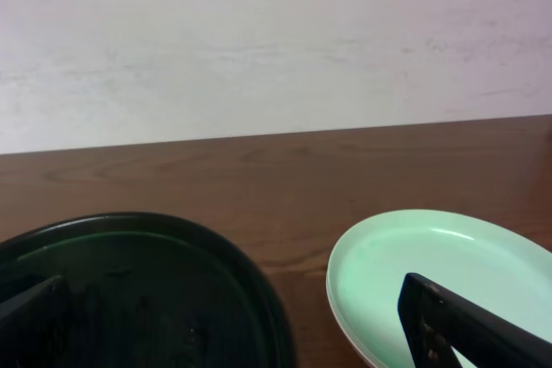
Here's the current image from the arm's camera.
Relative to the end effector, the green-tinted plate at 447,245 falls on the right.
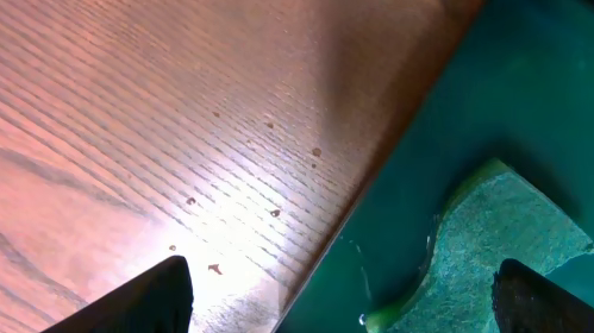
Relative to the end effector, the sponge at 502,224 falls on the right.
